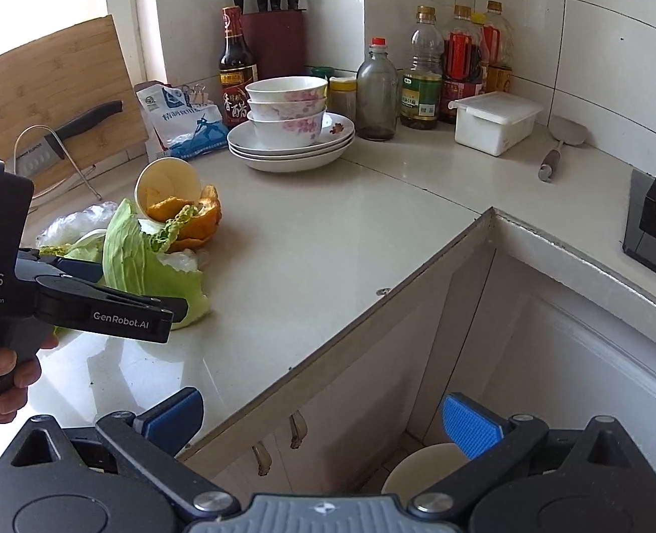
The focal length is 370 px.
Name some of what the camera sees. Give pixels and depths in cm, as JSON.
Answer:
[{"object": "round white bin", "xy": [418, 469], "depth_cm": 54.4}, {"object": "white cabinet doors", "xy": [563, 364], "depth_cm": 48.8}]

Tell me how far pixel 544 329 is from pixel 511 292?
79 mm

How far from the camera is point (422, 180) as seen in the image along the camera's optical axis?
480mm

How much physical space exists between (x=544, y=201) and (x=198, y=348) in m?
0.46

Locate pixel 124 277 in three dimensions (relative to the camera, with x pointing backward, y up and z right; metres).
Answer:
(-0.256, -0.005, -0.155)

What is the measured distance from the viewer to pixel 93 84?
1.475 feet

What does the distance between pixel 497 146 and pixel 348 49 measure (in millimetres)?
307

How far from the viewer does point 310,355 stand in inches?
10.37

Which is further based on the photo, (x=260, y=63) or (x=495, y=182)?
(x=260, y=63)

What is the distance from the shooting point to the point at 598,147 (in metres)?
0.69

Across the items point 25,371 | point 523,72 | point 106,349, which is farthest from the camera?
point 523,72

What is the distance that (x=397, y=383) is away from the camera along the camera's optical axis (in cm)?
66.8

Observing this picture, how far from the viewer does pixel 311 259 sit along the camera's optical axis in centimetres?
34.9

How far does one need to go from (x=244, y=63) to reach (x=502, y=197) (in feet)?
1.53

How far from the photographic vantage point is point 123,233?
10.03 inches

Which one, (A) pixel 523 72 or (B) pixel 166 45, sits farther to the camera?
(A) pixel 523 72

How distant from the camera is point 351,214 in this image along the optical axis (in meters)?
0.41

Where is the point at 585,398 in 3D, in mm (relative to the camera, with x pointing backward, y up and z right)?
(-471, -199, 419)
